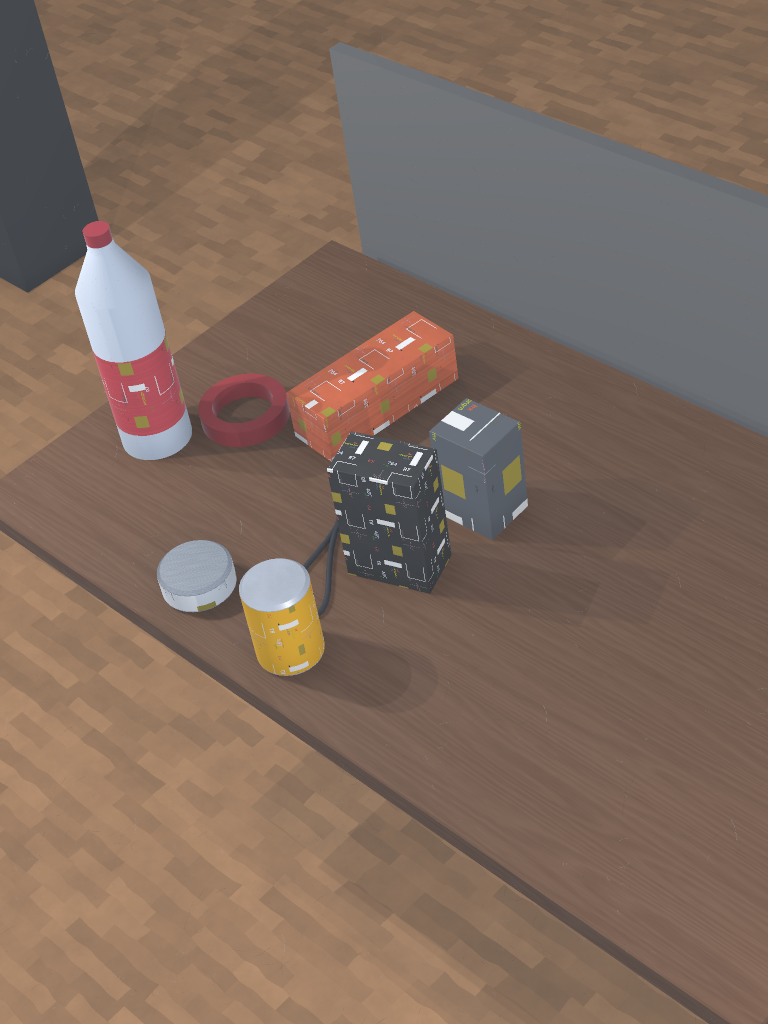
Depth of point [23, 509] from the viewer, in feet? Leave out the unit.
7
What's the camera depth reading for the can at [196, 576], in feet? Leave out the unit.
6
If I'm looking through this camera, how far away is point [41, 850], in feet? Leave out the unit.
8
How far does the box at [480, 467] lie from the point of view of this shot, in feet? Leave out the unit.
6
Let me know the depth of point [358, 976]. I need it in feet. Leave out the unit.
7
Give the 3D distance separating the can at [196, 576] and the box at [480, 467]. I need it in feet. Leave out the unit.
1
How far does the camera sit from the bottle at [131, 348], in feet? Leave out the unit.
6
Give the depth of point [184, 439] relative to the camera. I need it in feet. Leave out the unit.
7
